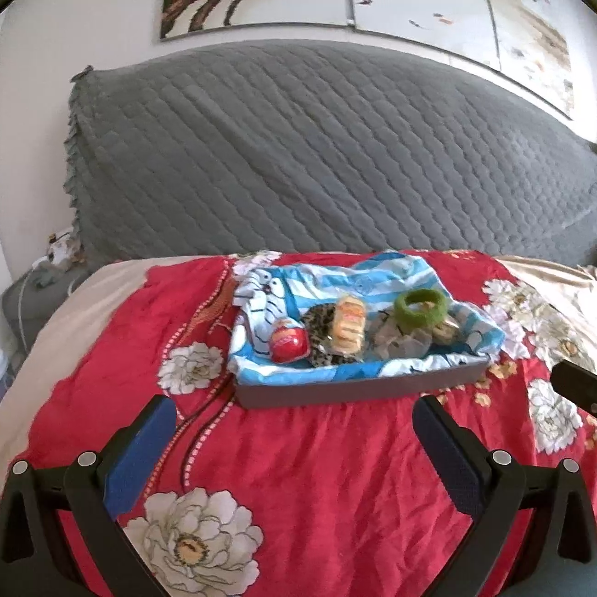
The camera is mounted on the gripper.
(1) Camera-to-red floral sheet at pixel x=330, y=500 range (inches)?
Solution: Approximately 8.1 inches.
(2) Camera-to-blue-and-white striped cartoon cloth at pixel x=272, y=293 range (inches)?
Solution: Approximately 17.0 inches.
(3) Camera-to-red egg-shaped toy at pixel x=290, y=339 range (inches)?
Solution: Approximately 12.8 inches.
